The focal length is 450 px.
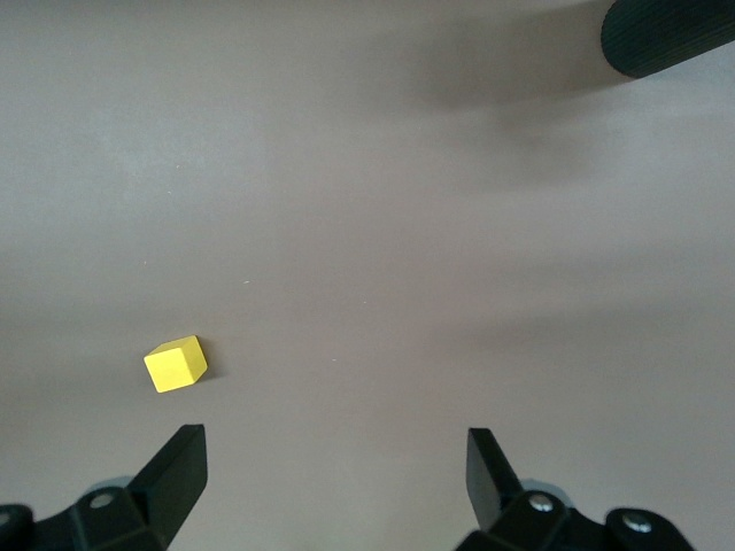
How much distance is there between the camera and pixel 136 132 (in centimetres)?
52.9

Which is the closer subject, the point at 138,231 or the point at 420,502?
the point at 138,231

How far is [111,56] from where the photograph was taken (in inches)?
20.18

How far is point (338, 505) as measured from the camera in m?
0.63

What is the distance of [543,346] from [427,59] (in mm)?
383

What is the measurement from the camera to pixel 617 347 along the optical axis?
577mm

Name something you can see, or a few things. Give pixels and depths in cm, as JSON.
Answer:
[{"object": "block", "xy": [175, 364], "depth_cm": 52.8}]

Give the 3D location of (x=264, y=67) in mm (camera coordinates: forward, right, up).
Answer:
(514, -123, 245)

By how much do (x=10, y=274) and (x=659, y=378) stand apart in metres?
0.86

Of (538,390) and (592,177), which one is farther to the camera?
(538,390)

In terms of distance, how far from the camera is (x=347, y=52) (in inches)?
20.08

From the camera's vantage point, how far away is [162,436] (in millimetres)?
609

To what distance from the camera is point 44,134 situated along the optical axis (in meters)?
0.53

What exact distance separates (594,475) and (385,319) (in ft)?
1.22

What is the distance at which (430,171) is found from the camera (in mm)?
536

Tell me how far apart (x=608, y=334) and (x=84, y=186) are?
68.7cm

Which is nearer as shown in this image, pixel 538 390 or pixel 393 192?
pixel 393 192

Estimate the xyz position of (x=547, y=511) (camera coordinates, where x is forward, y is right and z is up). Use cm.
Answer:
(10.0, 4.0, -5.3)
